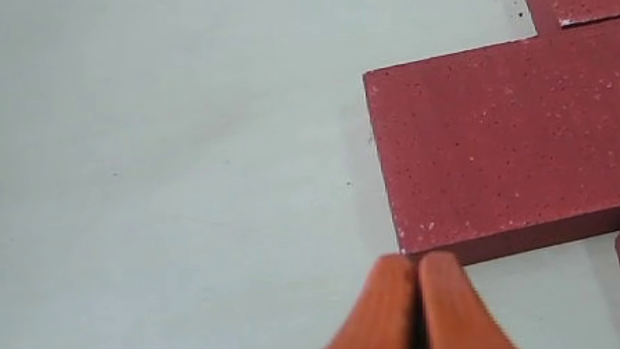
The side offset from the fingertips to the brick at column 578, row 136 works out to ten centimetres to the right.
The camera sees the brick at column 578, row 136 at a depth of forty centimetres.
